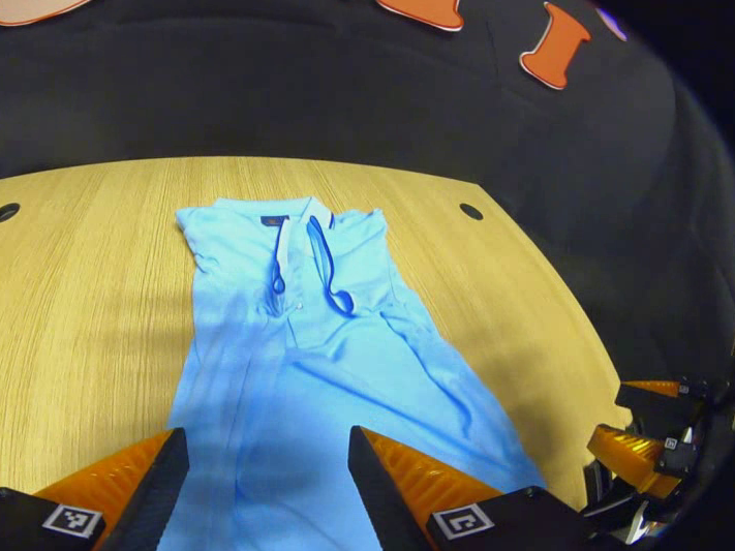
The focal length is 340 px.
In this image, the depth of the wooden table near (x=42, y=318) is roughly 20.6 cm.
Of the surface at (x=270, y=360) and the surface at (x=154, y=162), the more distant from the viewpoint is the surface at (x=154, y=162).
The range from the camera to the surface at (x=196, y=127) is 44.5 cm.
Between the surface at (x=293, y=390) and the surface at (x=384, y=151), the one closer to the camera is the surface at (x=293, y=390).
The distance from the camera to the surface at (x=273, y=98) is 44.9 cm.
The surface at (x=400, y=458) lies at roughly 11.6 cm from the camera.
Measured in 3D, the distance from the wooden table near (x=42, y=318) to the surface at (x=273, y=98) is 48.3 cm.
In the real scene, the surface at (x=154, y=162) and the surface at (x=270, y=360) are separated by 46.3 cm, point to point.
